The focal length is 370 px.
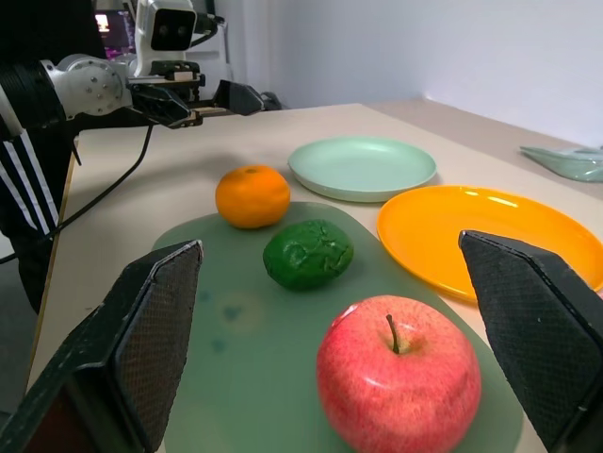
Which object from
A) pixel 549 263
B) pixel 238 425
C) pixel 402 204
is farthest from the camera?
pixel 402 204

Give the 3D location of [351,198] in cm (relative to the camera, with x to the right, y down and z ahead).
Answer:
(6.3, -3.2, 43.7)

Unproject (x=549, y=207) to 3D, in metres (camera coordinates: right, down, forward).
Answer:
(0.266, -0.021, 0.394)

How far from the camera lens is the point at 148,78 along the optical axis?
0.35 m

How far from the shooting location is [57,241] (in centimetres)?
36.0

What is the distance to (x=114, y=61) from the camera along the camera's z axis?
37.3 centimetres

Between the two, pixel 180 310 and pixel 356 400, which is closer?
pixel 180 310

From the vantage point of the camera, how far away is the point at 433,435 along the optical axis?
0.15m

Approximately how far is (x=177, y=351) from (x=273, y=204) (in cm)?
27.9

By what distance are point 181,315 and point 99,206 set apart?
39.2 centimetres

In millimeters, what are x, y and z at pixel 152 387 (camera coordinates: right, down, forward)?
(-26, 29, 68)

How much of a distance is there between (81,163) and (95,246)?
251mm

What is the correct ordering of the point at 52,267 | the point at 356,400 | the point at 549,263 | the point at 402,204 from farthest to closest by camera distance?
1. the point at 402,204
2. the point at 52,267
3. the point at 356,400
4. the point at 549,263

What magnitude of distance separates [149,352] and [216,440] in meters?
0.16

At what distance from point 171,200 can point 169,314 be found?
0.38 metres

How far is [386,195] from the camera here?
432 mm

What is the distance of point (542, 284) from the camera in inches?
2.72

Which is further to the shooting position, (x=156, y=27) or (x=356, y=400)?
(x=156, y=27)

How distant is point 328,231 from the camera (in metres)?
0.28

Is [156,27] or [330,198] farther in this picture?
[330,198]

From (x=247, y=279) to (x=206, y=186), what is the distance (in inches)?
7.89

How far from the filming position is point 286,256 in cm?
27.0

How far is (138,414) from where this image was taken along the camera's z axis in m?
0.06
